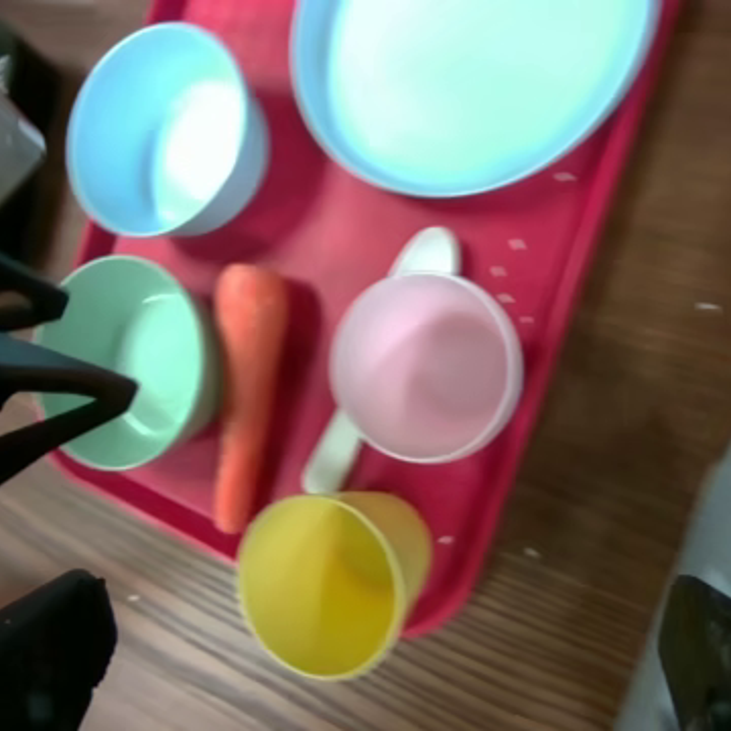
The fingertips would come level with the carrot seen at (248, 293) after a forward move of 25.4 cm.
The yellow cup lies ahead of the gripper tips, along the gripper axis, by 19.4 cm.
The side offset from the fingertips to the yellow cup works out to 2.4 cm left.
The side-to-side move that centers the gripper on the carrot is 6.9 cm left.
